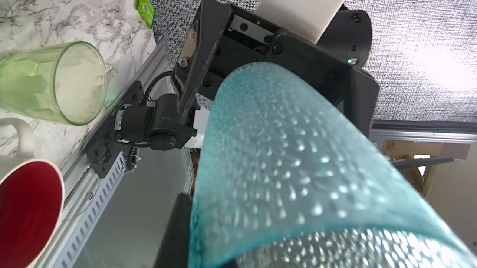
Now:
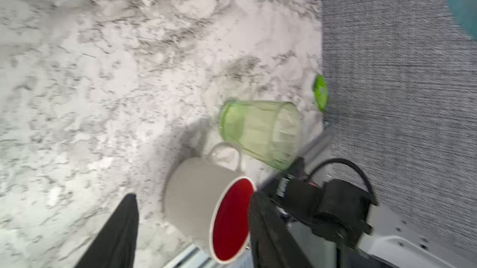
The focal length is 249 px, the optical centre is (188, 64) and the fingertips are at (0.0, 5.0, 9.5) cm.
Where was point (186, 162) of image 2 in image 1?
out of view
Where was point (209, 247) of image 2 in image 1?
out of view
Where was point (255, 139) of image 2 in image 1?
[40, 103]
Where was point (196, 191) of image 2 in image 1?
out of view
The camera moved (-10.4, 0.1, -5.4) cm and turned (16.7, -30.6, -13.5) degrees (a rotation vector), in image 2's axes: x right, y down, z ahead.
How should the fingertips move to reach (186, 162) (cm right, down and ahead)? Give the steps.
In image 1: out of view, so can't triangulate
Depth by eye ≈ 30.8 cm
Right of the camera ≈ -0.2 cm
Down from the camera ≈ 11.4 cm
From the fingertips = (right, down, depth) - fingertips = (-0.2, 11.4, 30.8) - (0.0, 5.0, 9.5) = (-0.2, 6.4, 21.3) cm
If I closed now, would that point be between the fingertips? no
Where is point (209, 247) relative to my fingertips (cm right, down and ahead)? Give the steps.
In image 1: out of view, so can't triangulate
Depth by eye ≈ 24.0 cm
Right of the camera ≈ 1.9 cm
Down from the camera ≈ 16.5 cm
From the fingertips = (right, down, depth) - fingertips = (1.9, 16.5, 24.0) - (0.0, 5.0, 9.5) = (1.9, 11.5, 14.5) cm
If I closed now, would that point be between the fingertips? no
